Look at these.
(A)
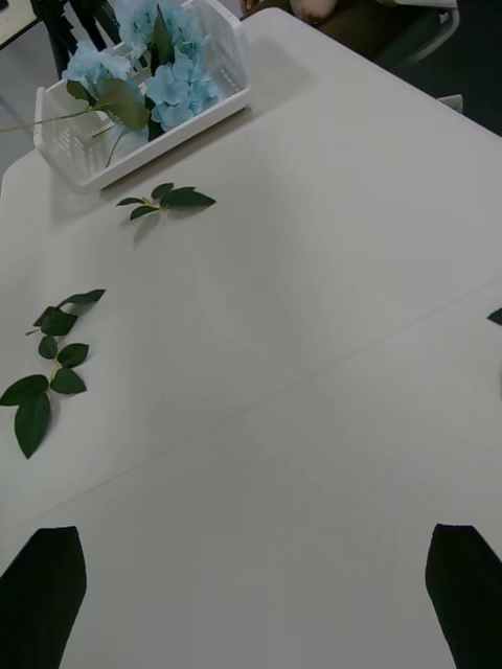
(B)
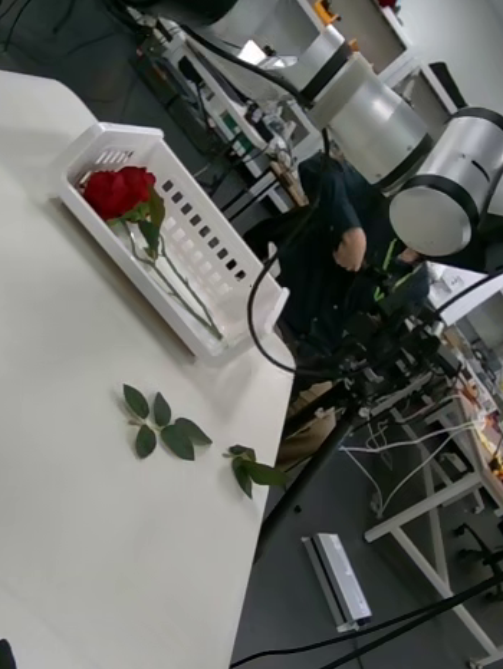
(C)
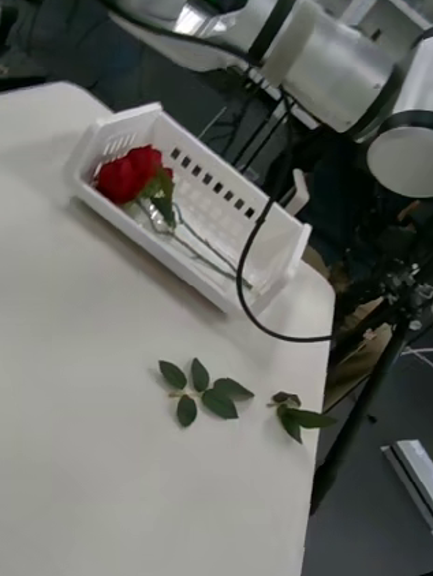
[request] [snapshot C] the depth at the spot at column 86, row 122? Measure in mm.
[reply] 1062 millimetres
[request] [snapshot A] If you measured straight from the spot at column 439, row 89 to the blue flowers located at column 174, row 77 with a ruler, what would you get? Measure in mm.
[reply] 1494 millimetres
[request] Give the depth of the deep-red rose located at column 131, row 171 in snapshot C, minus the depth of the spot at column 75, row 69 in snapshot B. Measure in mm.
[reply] -2752 millimetres
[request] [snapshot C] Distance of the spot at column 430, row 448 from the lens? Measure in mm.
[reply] 2536 millimetres
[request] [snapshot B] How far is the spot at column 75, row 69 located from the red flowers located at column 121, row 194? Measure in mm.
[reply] 3229 millimetres
